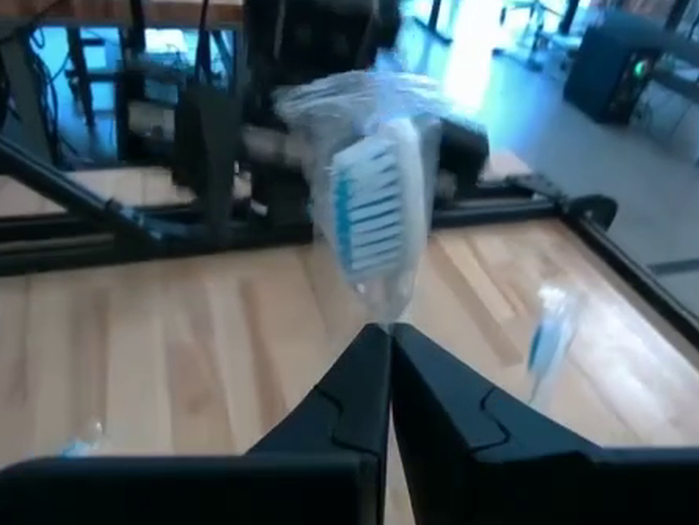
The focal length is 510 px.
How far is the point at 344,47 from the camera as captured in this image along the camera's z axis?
0.258 m

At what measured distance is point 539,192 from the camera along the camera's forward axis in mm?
657

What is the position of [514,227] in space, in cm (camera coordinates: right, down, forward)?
(20.0, -4.3, 62.1)

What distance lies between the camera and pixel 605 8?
348.8 centimetres

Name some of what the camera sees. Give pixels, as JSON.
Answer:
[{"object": "wrapped toothbrush", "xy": [371, 206]}]

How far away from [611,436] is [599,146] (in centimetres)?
281.5

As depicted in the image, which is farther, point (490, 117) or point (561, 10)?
point (561, 10)

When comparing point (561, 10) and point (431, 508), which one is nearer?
point (431, 508)

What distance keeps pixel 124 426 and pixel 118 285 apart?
0.152 m

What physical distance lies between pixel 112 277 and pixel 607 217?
0.583 meters

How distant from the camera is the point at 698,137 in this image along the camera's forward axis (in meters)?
2.950

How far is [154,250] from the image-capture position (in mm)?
499

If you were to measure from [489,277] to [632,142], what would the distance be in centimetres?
289.8

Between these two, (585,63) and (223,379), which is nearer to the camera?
(223,379)

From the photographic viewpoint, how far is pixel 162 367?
40.9 centimetres

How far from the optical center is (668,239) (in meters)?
2.212

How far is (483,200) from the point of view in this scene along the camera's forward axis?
0.641 m

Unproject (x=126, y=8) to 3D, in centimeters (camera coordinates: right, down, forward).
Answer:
(-53.8, -61.2, 122.3)
